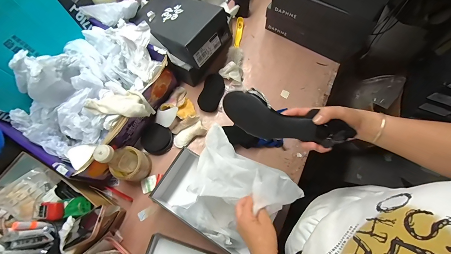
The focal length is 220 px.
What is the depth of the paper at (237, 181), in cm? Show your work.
Edge pixels: (207, 131), (301, 197)
Real span across the line of sight ≈ 27.0 cm
Apparent span = √((301 − 207)² + (197 − 131)²) = 115 px
Distance from the camera = focal length × real span / apparent span = 220 × 27.0 / 115 = 51.7 cm
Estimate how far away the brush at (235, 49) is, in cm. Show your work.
Edge pixels: (242, 17), (234, 62)
Real span across the line of sight ≈ 16.4 cm
Apparent span = √((242 − 234)² + (62 − 17)²) = 46 px
Distance from the camera = focal length × real span / apparent span = 220 × 16.4 / 46 = 78.4 cm
